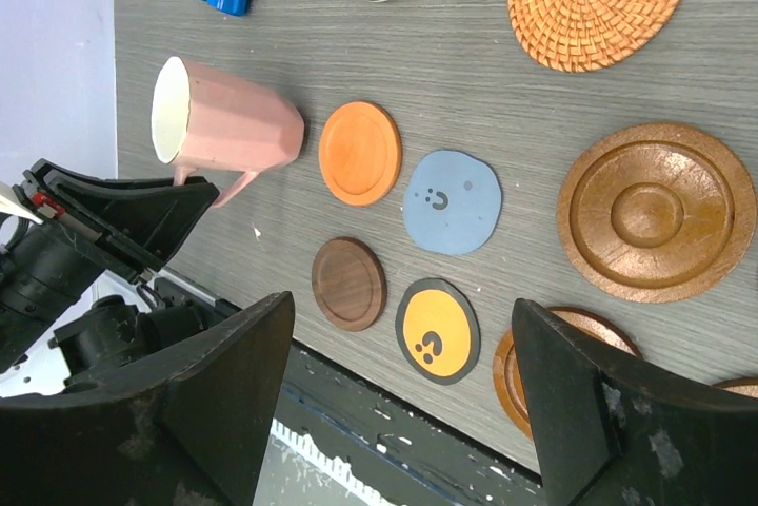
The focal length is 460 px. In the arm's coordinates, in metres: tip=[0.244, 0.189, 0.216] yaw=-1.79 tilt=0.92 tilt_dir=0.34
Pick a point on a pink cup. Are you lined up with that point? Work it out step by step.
Pink cup: at (226, 125)
Going straight down, the gripper lands at: (567, 248)
Error right in the image ≈ -0.244 m
Error up in the image ≈ 0.087 m
Image right, in the arm's axes = (cos(yaw), sin(yaw)) = (cos(-1.79), sin(-1.79)) = (-0.217, -0.976)
Image up, in the arm's axes = (-sin(yaw), cos(yaw)) = (0.976, -0.217)
Move = error right · image right + error up · image up = -0.244 · (-0.217, -0.976) + 0.087 · (0.976, -0.217) = (0.138, 0.219) m
Target = tip + move = (0.244, 0.189) + (0.138, 0.219) = (0.382, 0.408) m
Distance to move = √(0.138² + 0.219²) = 0.259 m
Lined up (within 0.02 m)? 0.259 ≥ 0.02, so no
